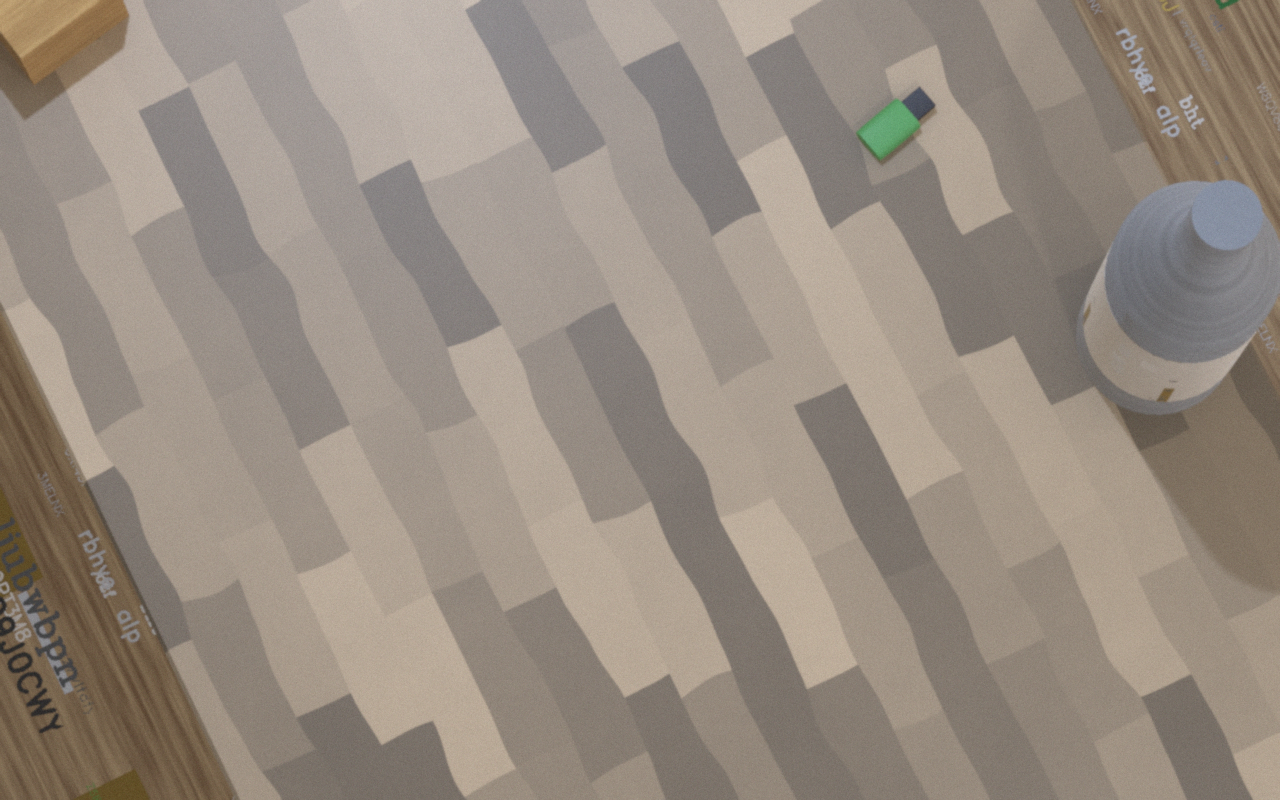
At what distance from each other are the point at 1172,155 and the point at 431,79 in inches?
39.35

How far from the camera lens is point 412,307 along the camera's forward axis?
2488 millimetres

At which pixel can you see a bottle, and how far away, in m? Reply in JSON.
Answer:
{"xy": [1179, 296], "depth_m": 2.266}

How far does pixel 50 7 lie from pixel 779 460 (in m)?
0.406

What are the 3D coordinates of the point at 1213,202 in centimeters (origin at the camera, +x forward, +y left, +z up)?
(219.0, -24.1, 8.3)

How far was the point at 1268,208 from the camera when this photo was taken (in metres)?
3.394

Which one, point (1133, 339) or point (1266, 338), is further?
point (1266, 338)

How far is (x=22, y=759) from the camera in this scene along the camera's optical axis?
3.335 meters

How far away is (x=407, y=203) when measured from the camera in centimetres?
249.6

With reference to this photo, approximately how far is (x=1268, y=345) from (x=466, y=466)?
3.380 feet

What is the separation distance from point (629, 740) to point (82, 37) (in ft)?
1.395

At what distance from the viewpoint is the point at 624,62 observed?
2.507m

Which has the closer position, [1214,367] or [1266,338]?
[1214,367]

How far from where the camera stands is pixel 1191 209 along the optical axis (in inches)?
86.36

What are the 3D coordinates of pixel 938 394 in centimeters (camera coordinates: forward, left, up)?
(248.2, -14.2, 0.3)

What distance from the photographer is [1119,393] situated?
245.4 centimetres

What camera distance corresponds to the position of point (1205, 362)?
2.334 meters

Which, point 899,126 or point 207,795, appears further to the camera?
point 207,795
